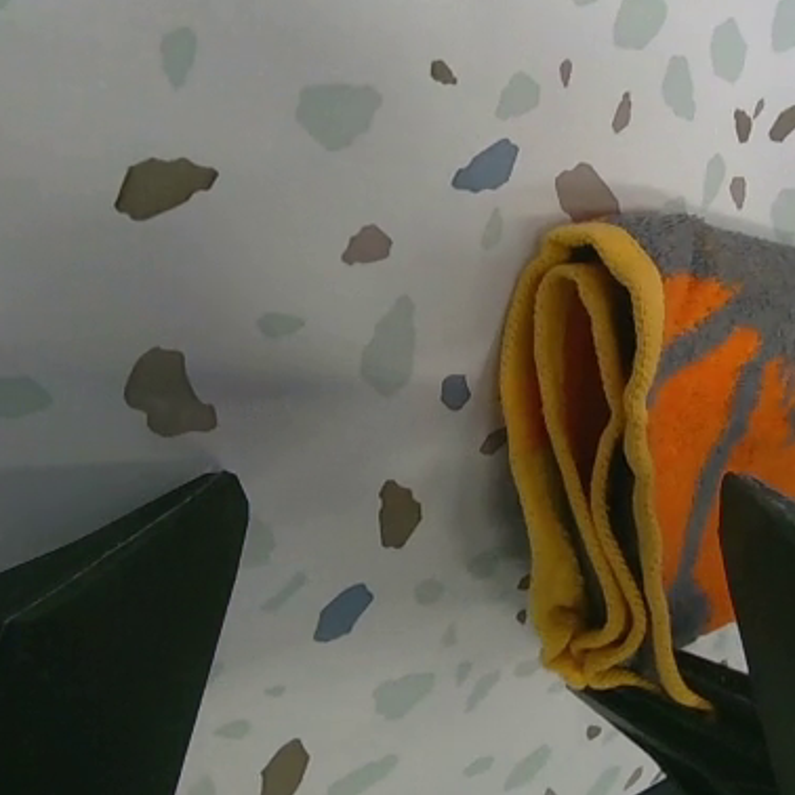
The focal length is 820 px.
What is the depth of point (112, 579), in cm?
10.0
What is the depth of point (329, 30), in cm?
13.1
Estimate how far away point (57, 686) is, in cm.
8.8
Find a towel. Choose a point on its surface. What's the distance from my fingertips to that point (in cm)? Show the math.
Where the fingertips would meet: at (477, 487), depth ≈ 14.8 cm
Towel: at (680, 354), depth ≈ 20.0 cm
Ahead = object depth - fingertip depth = 20.0 - 14.8 = 5.2 cm
Right of the fingertips ≈ 4.7 cm
Down from the fingertips ≈ -2.4 cm
Distance = √(ahead² + right² + down²) = √(5.2² + 4.7² + (-2.4)²) = 7.4 cm
